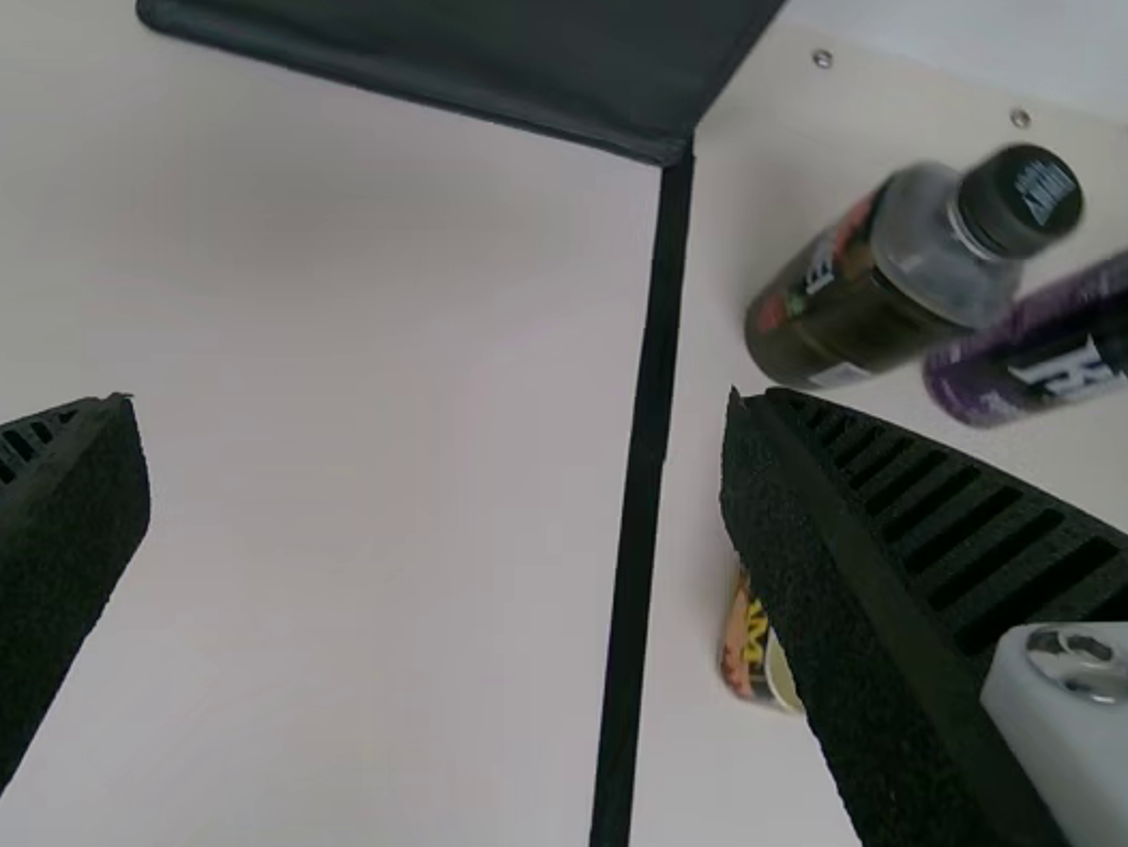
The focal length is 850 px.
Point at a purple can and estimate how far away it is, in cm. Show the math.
Pixel: (1071, 331)
Edges: (1043, 287), (1094, 396)
Span in pixels = √((1094 - 1043)² + (396 - 287)²) = 120 px
Actual span ≈ 5.5 cm
Distance = focal length · actual span / span in pixels = 850 · 5.5 / 120 = 39.0 cm
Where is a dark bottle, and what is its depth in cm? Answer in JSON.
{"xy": [888, 266], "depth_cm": 33.5}
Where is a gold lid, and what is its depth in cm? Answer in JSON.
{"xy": [751, 646], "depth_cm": 37.3}
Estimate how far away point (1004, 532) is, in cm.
7.9
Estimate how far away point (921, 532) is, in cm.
8.2
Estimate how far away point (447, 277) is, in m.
0.425
